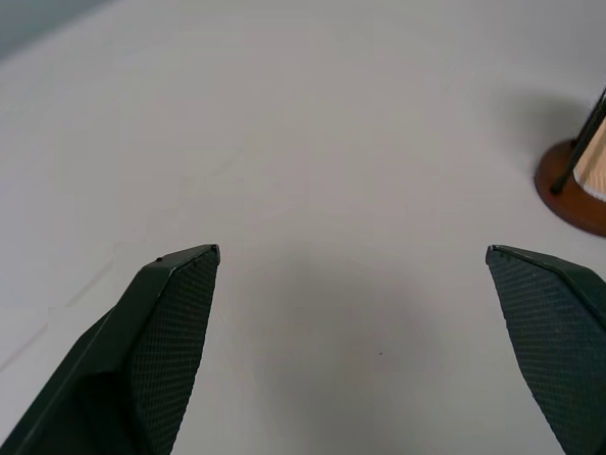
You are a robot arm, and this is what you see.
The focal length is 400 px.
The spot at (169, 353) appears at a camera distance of 7.3 centimetres.
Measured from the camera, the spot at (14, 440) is 5.4 centimetres away.
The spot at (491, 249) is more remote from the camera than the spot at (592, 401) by 3.9 centimetres.
